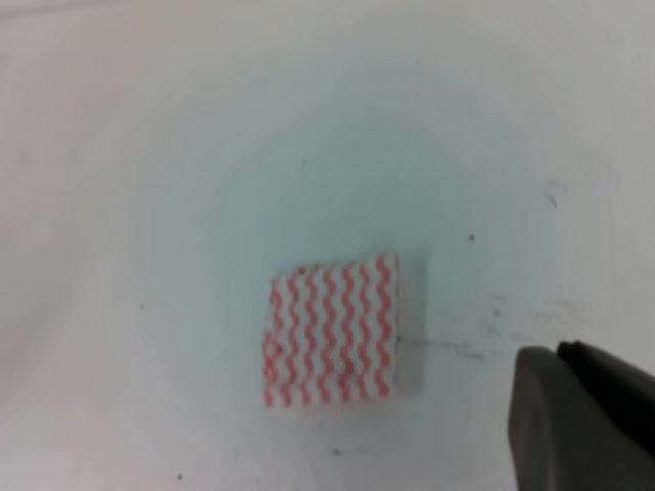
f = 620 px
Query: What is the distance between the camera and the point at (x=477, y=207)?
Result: Roughly 18.2 in
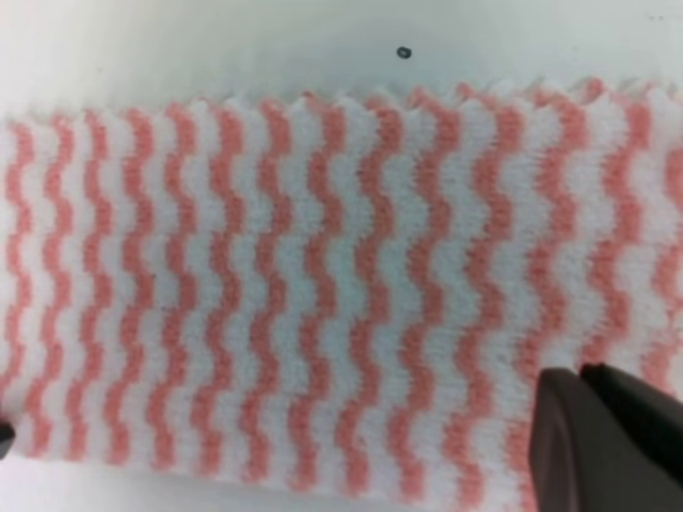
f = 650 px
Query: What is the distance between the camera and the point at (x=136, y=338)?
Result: Roughly 7.5 in
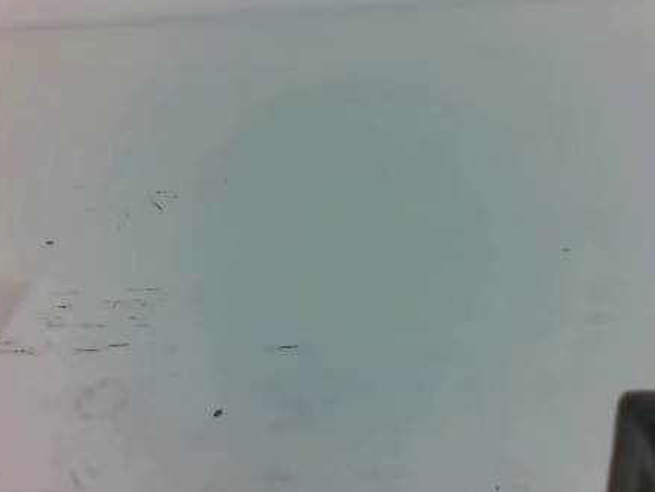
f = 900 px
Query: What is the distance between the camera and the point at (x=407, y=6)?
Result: Roughly 27.0 in
